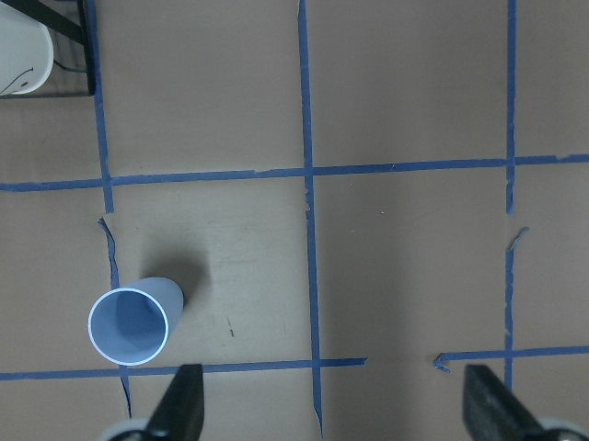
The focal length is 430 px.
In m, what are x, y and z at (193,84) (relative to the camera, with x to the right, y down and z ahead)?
(-0.120, -0.161, 0.498)

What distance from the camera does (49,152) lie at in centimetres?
50.5

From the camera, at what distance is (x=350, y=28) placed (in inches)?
19.37

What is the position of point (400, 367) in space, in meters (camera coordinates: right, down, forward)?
(0.130, 0.183, 0.536)

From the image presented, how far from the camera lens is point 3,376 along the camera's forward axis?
0.534m

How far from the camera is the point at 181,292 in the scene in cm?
52.1

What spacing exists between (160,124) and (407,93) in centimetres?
29.2

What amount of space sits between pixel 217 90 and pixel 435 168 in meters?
0.274

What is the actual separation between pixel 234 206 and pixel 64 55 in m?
0.256

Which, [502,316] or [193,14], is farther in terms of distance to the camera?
[502,316]

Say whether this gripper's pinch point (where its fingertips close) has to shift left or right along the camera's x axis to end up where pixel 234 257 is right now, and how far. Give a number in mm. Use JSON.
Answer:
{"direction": "left", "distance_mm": 89}

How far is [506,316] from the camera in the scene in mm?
530

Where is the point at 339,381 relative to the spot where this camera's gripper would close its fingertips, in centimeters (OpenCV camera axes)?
(4.1, 14.4, 37.7)

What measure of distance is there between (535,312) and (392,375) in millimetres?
193

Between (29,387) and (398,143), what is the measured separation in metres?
0.548

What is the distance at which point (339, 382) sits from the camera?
53.8cm

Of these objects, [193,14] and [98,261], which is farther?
[98,261]

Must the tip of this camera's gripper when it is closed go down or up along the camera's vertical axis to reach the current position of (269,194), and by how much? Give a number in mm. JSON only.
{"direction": "up", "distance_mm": 91}

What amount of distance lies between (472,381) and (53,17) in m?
0.486

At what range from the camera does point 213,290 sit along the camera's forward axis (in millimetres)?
525

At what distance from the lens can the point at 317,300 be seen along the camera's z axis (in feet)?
1.727

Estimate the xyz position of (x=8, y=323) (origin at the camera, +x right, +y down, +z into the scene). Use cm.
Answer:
(-35.8, 12.6, 52.7)

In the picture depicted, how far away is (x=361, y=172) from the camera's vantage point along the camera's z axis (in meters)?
0.510

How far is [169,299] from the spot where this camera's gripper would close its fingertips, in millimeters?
344
